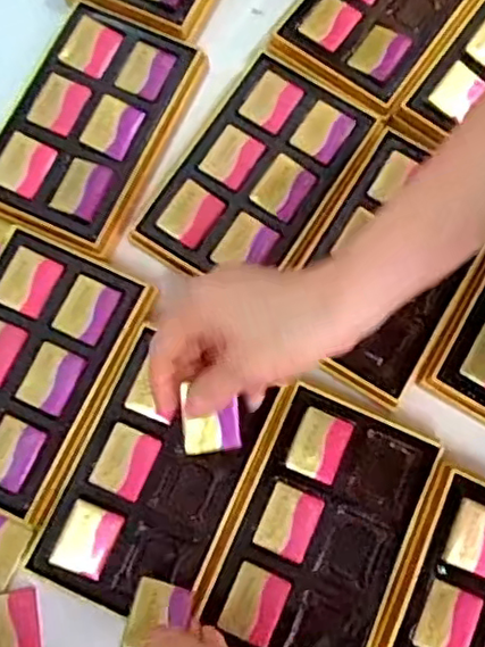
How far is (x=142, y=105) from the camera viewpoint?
500 millimetres

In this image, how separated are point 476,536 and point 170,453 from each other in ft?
0.631

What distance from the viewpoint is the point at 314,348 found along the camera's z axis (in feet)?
1.167

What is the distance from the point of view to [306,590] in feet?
1.422

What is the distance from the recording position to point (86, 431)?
0.452 meters

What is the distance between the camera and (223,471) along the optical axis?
45.3 cm

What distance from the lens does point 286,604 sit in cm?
43.0

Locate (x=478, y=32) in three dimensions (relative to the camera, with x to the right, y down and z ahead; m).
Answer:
(0.171, -0.210, 0.496)

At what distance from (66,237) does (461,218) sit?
268mm

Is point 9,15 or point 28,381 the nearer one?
point 28,381

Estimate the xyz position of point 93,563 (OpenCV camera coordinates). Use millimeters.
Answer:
(-88, 143, 440)

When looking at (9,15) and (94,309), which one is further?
(9,15)

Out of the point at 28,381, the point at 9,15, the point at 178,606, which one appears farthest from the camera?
the point at 9,15

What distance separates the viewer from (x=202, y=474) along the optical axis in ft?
1.482

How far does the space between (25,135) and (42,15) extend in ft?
0.434

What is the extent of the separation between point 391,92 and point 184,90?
148 mm

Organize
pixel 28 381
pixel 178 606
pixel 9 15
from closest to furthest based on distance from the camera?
1. pixel 178 606
2. pixel 28 381
3. pixel 9 15

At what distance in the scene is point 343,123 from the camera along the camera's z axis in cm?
48.9

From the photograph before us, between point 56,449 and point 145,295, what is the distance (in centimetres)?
11.1

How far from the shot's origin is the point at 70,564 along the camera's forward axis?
439 millimetres

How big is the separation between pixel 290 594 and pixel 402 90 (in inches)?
13.49

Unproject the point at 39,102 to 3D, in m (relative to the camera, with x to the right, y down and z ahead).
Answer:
(-0.142, -0.154, 0.499)
